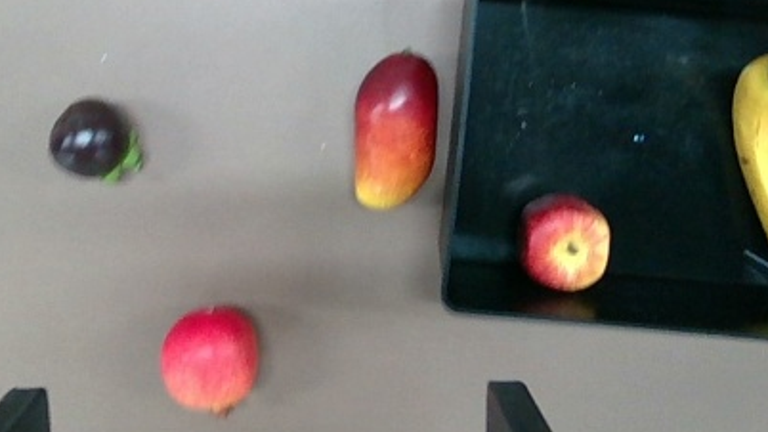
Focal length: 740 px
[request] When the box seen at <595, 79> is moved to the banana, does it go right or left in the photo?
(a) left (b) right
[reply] b
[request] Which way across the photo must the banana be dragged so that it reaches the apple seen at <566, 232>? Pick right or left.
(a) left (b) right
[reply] a
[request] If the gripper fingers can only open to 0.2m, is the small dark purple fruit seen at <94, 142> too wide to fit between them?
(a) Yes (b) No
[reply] b
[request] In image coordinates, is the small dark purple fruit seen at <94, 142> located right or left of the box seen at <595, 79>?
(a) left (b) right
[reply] a
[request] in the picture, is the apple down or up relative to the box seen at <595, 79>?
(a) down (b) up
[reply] a
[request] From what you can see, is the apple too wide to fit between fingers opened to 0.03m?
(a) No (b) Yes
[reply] b
